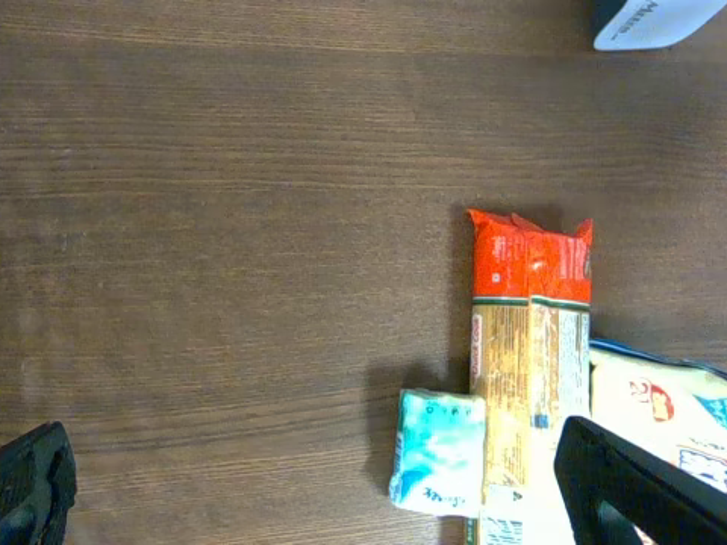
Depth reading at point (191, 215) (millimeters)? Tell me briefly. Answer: Somewhere near 322 mm.
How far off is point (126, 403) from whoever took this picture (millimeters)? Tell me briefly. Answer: Depth: 297 mm.
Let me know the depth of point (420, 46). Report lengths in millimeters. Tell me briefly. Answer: Maybe 382 mm.
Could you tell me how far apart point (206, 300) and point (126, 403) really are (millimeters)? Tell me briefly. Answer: Estimated: 82 mm.
